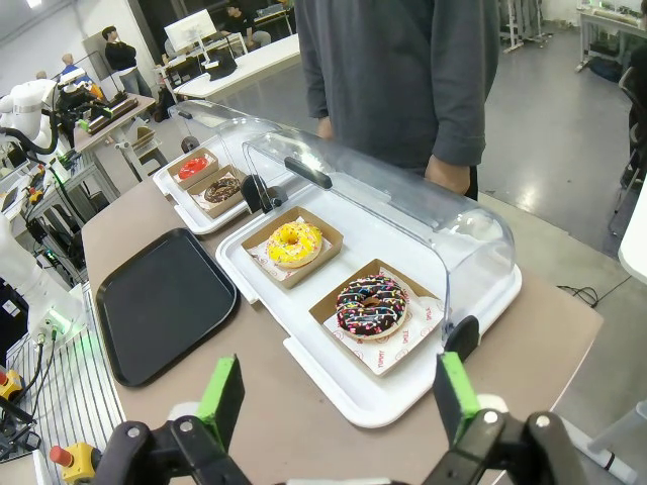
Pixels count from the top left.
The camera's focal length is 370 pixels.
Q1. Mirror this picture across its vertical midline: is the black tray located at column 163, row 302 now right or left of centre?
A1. Right

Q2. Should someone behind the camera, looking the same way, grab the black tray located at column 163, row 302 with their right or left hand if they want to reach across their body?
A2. Right

